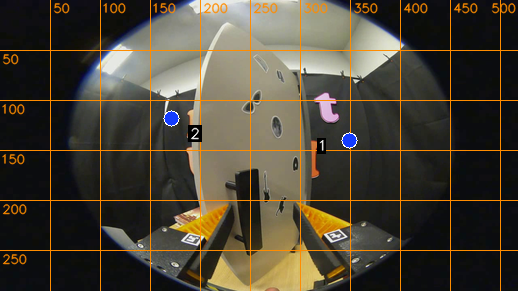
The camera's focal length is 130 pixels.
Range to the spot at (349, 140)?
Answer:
approx. 88.5cm
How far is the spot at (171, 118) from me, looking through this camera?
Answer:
approx. 104.9cm
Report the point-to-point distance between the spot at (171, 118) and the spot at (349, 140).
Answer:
approx. 161.3cm
